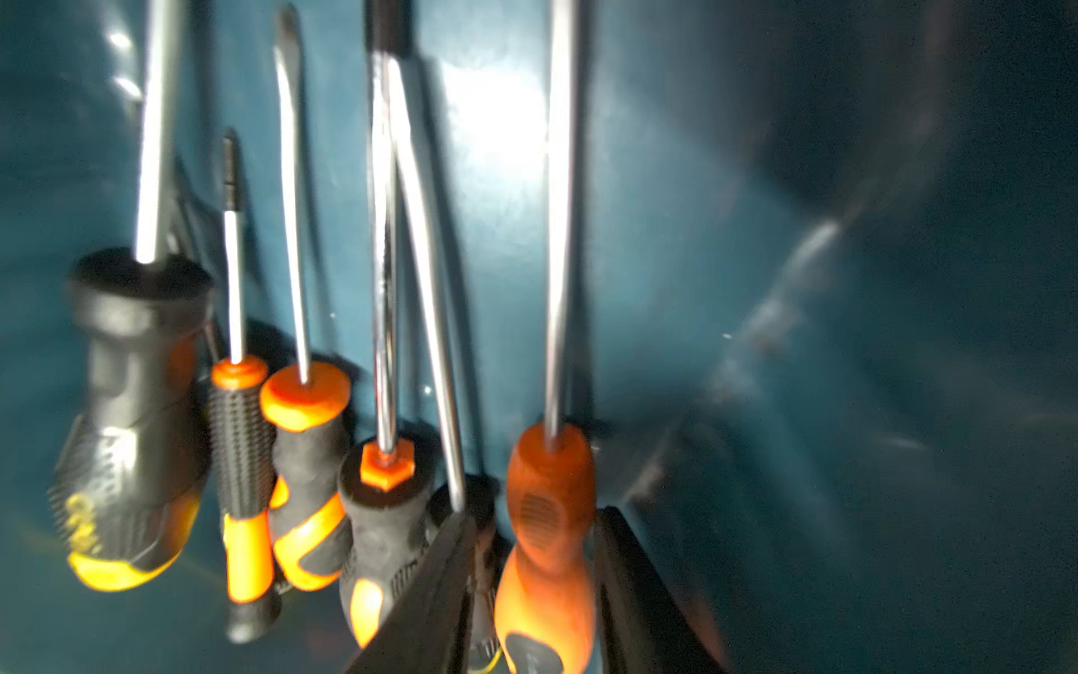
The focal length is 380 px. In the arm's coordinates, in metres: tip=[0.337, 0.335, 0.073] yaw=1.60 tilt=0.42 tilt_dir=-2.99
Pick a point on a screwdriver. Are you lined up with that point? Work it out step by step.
Screwdriver: at (548, 478)
Spot straight below the gripper: (551, 545)
Gap right in the image ≈ -0.001 m
Gap up in the image ≈ 0.019 m
Image right, in the arm's axes = (cos(yaw), sin(yaw)) = (cos(1.60), sin(1.60)) = (-0.029, 1.000)
Image up, in the arm's axes = (-sin(yaw), cos(yaw)) = (-1.000, -0.029)
Move = gap right · image right + gap up · image up = -0.001 · (-0.029, 1.000) + 0.019 · (-1.000, -0.029) = (-0.019, -0.002) m
Target = tip + move = (0.337, 0.335) + (-0.019, -0.002) = (0.318, 0.333) m
Length of the move = √((-0.019)² + (-0.002)²) = 0.019 m
Lined up (within 0.02 m)? 0.019 < 0.02, so yes
